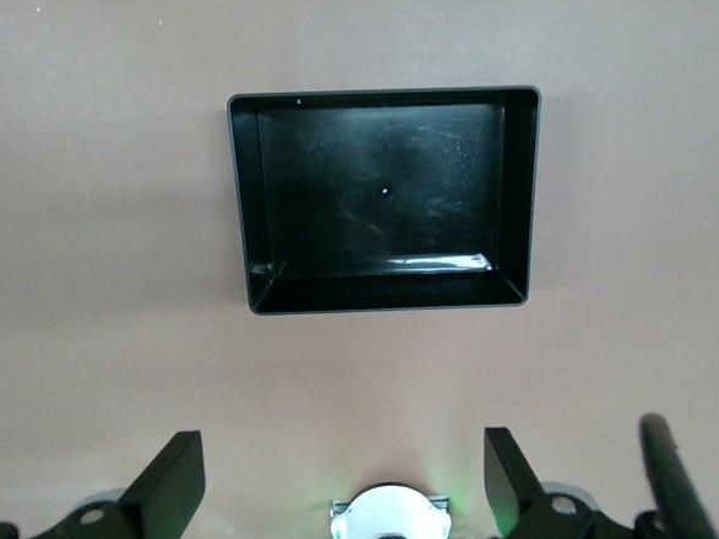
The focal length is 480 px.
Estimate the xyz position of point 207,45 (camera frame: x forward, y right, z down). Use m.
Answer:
(0.556, -0.177, -0.262)

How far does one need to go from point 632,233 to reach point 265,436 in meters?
0.591

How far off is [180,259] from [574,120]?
1.746ft

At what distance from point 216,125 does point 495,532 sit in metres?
0.747

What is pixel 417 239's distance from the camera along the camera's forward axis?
62.4 centimetres

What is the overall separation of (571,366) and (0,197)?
79.8 cm

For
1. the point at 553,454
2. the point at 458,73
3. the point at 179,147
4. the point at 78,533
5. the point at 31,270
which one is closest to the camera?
the point at 78,533

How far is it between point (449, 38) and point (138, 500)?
1.841ft

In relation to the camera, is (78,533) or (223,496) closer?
(78,533)

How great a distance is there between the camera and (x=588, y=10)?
53.0 cm

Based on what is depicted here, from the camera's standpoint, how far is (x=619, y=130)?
57.1 cm

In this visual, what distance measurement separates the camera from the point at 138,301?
2.163 feet

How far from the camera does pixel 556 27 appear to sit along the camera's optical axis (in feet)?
1.763

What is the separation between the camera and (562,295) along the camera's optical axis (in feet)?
2.104

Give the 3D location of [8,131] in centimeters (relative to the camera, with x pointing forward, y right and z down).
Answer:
(59.1, -43.0, -16.9)

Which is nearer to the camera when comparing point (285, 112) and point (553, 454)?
point (285, 112)

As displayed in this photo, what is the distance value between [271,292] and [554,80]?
42.8cm

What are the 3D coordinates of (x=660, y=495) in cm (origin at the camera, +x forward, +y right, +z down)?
(12.5, 8.1, 6.0)

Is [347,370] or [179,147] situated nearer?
[179,147]

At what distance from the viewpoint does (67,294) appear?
0.657m

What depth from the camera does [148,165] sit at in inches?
23.69

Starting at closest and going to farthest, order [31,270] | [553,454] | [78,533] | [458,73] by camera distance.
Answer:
[78,533] → [458,73] → [31,270] → [553,454]

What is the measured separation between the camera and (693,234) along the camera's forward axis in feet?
1.994
